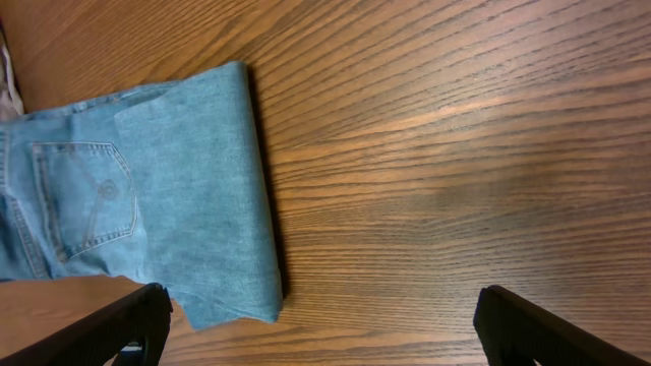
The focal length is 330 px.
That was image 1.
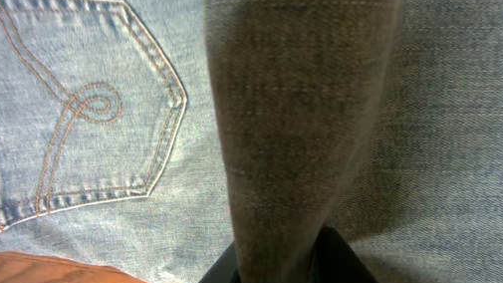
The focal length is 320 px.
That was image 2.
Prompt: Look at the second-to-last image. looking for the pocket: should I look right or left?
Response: left

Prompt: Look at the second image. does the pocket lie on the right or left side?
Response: left

